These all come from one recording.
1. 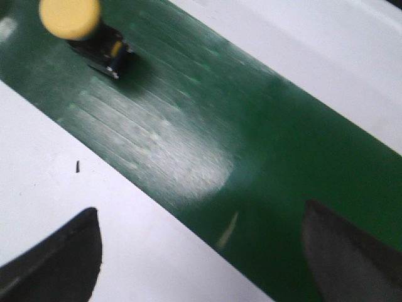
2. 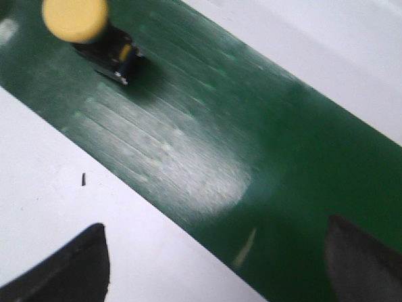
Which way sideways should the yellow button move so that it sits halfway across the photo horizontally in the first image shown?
Right
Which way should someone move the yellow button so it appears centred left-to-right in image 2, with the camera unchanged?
Right
